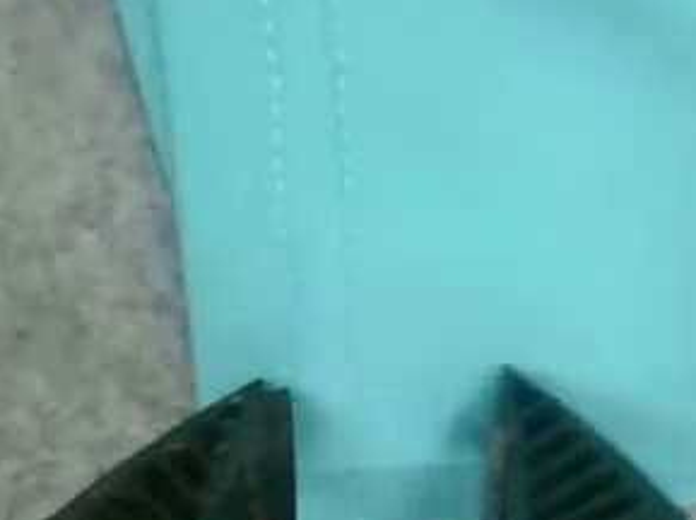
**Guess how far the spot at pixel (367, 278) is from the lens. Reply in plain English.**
Measured from the camera, the spot at pixel (367, 278) is 11.8 centimetres away.

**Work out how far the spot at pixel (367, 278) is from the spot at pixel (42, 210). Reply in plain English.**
The distance of the spot at pixel (367, 278) from the spot at pixel (42, 210) is about 3.5 centimetres.

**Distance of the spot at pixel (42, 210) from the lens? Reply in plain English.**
The scene depth at the spot at pixel (42, 210) is 11.5 centimetres.

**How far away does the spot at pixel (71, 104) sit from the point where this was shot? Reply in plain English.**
The spot at pixel (71, 104) has a depth from the camera of 11.0 centimetres.

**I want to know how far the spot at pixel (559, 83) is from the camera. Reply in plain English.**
The camera is separated from the spot at pixel (559, 83) by 11.0 centimetres.

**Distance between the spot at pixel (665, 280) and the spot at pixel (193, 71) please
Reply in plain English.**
The distance separating the spot at pixel (665, 280) and the spot at pixel (193, 71) is roughly 5.5 centimetres.

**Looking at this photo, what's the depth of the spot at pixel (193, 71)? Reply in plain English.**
The distance between the lens and the spot at pixel (193, 71) is 10.9 centimetres.

